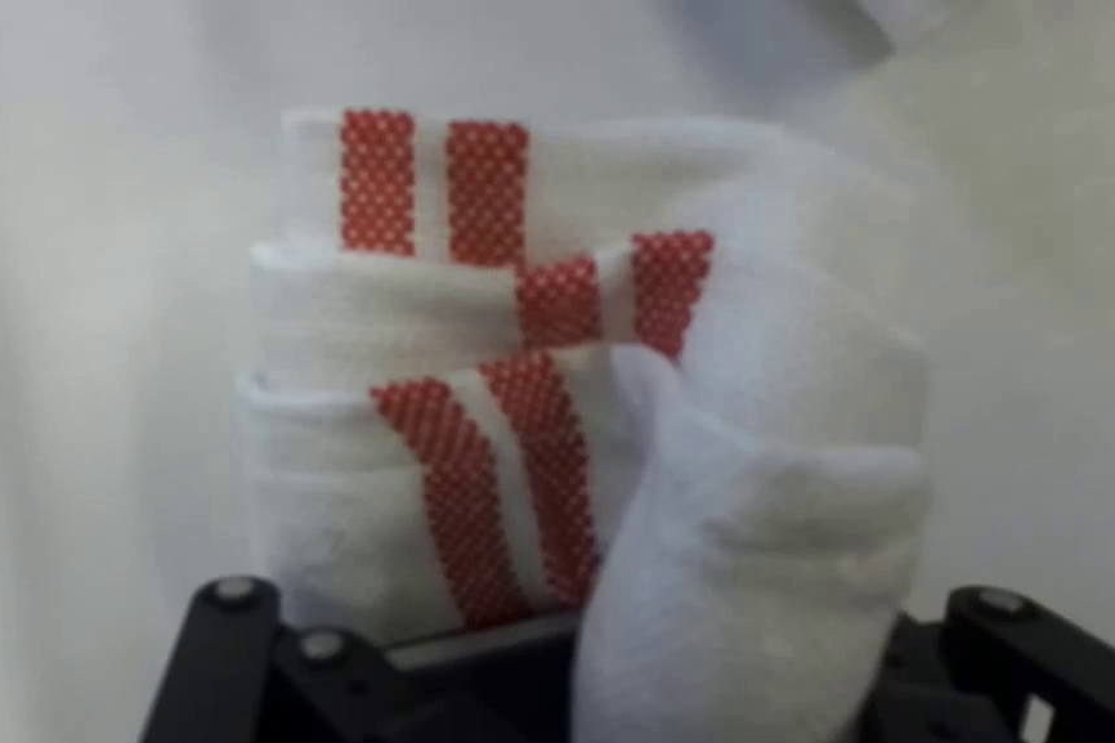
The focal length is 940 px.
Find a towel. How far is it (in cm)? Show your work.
Location: (586, 381)
Edge pixels: (246, 444), (924, 464)
Apparent size = √((924 - 246)² + (464 - 444)²) = 678 px
True size ≈ 8.7 cm
Depth = focal length · true size / apparent size = 940 · 8.7 / 678 = 12.1 cm
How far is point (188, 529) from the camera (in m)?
0.171
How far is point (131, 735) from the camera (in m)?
0.171
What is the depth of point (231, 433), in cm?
17.0
